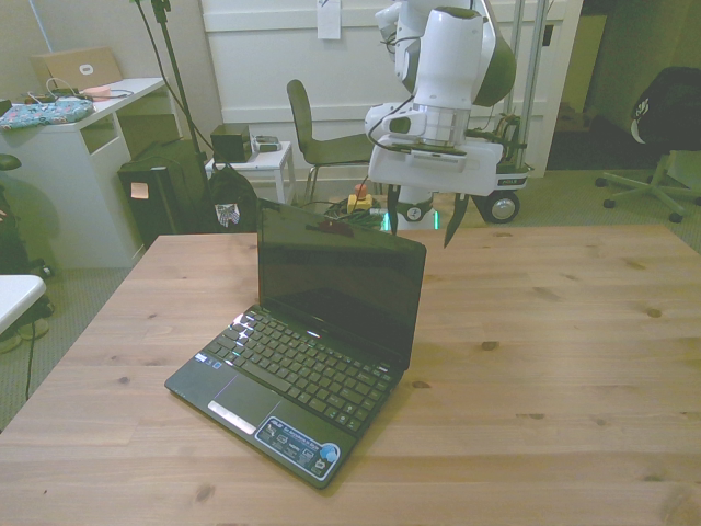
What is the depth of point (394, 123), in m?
0.63
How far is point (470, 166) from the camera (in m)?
0.66
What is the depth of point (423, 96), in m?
0.62
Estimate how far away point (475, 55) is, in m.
0.58
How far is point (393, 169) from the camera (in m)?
0.68
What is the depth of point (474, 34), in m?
0.57
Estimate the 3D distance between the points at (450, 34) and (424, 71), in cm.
5.7
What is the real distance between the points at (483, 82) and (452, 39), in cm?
12.5
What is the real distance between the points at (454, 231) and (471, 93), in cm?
21.4
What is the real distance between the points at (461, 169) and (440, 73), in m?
0.14
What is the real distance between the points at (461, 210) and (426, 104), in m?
0.18
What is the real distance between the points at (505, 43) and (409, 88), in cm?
16.9
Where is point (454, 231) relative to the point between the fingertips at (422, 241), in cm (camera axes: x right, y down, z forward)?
4.8, -1.5, -2.6
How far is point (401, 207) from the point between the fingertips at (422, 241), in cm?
7.4
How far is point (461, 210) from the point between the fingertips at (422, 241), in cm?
8.5
